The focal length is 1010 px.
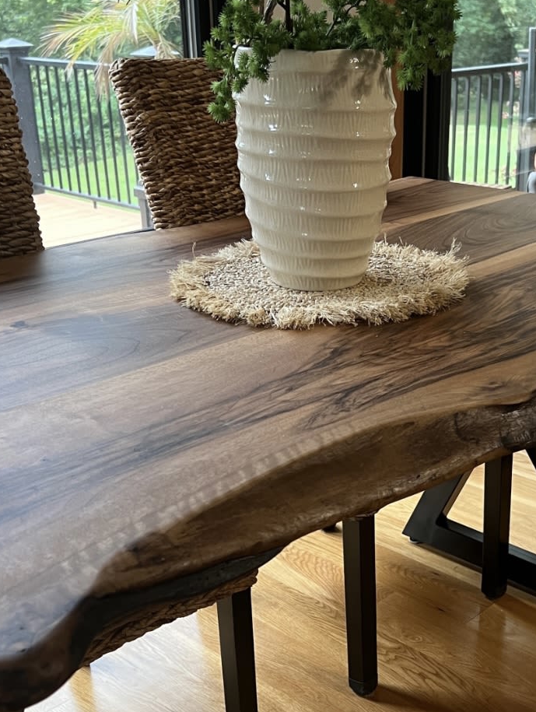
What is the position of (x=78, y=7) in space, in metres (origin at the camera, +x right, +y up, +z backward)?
(-0.46, 0.84, -2.55)

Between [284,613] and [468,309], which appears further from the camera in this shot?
[284,613]

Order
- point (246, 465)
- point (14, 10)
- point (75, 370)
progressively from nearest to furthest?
point (246, 465) → point (75, 370) → point (14, 10)

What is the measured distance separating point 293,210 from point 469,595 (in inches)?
40.3

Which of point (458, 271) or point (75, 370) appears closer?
point (75, 370)

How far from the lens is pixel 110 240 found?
173 cm

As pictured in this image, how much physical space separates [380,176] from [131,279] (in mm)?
412

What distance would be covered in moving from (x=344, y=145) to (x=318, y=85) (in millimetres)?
77

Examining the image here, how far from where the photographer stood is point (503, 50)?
2.88 m

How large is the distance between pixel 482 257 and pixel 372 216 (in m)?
0.29

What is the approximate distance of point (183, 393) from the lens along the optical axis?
103 cm

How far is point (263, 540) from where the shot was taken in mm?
800

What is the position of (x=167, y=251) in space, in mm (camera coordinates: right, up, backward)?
(-158, 165, -1637)

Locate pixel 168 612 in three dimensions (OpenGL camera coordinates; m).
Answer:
(-0.11, -0.29, -1.14)

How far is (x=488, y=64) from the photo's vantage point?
116 inches

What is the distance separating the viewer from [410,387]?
101cm

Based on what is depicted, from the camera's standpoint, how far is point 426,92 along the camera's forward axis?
3125mm

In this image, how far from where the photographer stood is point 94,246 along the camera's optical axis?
5.53 ft

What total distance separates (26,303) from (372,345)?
0.49m

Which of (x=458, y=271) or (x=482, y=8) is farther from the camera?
(x=482, y=8)

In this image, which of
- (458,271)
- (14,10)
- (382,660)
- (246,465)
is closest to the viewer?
(246,465)

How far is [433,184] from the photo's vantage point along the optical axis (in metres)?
2.12

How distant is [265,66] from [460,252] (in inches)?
19.3
